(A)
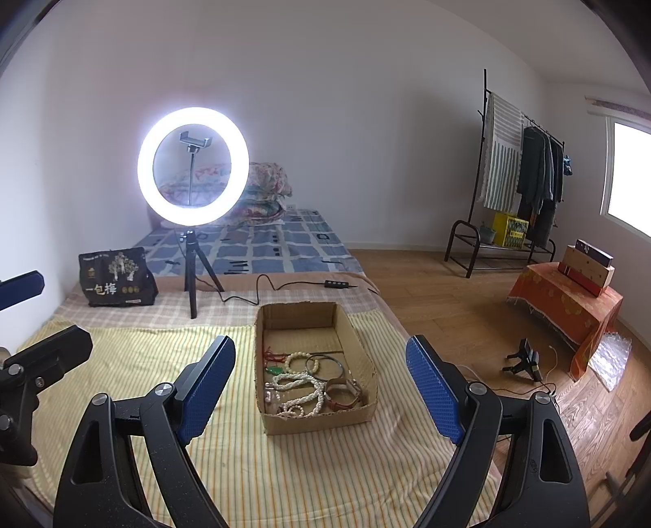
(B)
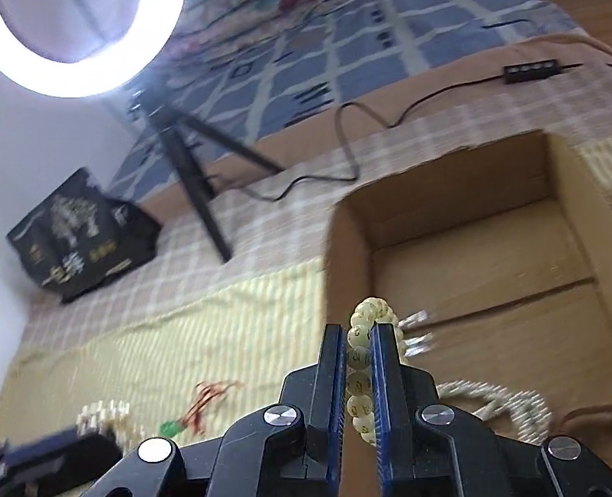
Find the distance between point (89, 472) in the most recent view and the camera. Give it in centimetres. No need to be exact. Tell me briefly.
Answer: 11 centimeters, roughly.
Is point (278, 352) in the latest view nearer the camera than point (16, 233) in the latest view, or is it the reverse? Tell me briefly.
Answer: It's point (278, 352) in the latest view.
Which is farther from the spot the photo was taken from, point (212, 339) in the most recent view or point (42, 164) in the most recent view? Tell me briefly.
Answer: It's point (42, 164) in the most recent view.
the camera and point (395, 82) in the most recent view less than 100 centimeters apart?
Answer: Yes
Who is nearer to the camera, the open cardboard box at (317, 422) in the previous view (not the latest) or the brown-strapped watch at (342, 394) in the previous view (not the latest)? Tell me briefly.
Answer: The open cardboard box is the nearer one.
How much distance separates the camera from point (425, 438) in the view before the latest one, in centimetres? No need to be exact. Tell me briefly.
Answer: Roughly 29 centimeters from the viewpoint.
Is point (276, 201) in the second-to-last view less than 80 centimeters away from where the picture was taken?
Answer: No
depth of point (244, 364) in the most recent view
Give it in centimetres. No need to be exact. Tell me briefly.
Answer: Somewhere near 32 centimeters.
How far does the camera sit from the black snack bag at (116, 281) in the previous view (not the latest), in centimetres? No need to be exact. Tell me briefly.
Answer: I'd estimate 49 centimeters.
